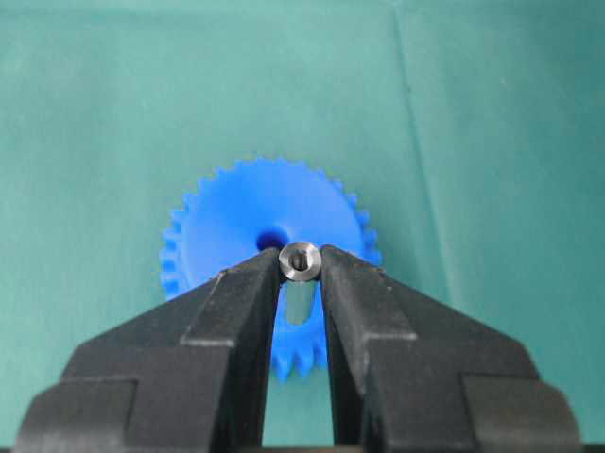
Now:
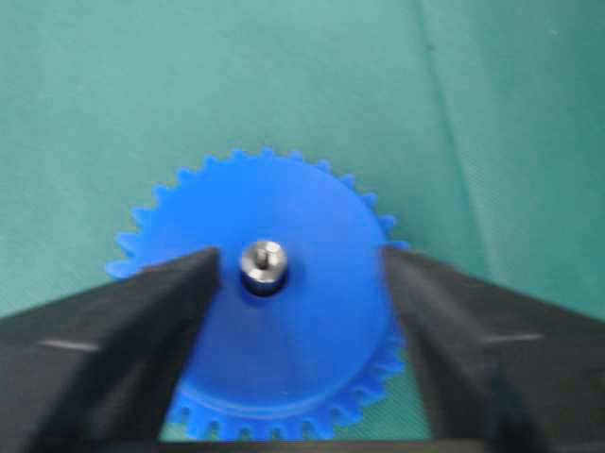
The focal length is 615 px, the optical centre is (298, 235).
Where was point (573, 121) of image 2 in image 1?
[513, 151]
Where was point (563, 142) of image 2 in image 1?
[504, 167]
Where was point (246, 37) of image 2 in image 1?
[268, 72]
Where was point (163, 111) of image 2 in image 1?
[202, 124]
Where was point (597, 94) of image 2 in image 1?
[533, 132]
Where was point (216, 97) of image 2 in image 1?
[243, 116]
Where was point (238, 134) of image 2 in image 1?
[258, 145]
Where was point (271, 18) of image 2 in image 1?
[288, 59]
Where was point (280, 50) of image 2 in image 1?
[293, 84]
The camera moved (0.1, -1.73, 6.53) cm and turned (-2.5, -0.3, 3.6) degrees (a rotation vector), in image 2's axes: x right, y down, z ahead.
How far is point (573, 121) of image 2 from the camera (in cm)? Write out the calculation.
In image 1: (513, 151)
Lens distortion: small
With the camera's turn undone = (513, 151) rotated by (2.5, 0.3, -3.6) degrees = (512, 110)
Shift in x = 512 - 573 = -61 px
Pixels from centre = 512 - 298 = 214 px
Depth = (focal length · move right - pixels from centre · move ahead) / shift = (615 · 0.1 - 214 · 6.53) / (-61) = (61.5 - 1397.42) / (-61) = -1335.92 / (-61) = 21.9 cm
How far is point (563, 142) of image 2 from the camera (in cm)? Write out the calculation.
In image 1: (504, 167)
Lens distortion: small
With the camera's turn undone = (504, 167) rotated by (2.5, 0.3, -3.6) degrees = (503, 127)
Shift in x = 503 - 563 = -60 px
Pixels from centre = 503 - 298 = 205 px
Depth = (focal length · move right - pixels from centre · move ahead) / shift = (615 · 0.1 - 205 · 6.53) / (-60) = (61.5 - 1338.65) / (-60) = -1277.15 / (-60) = 21.3 cm
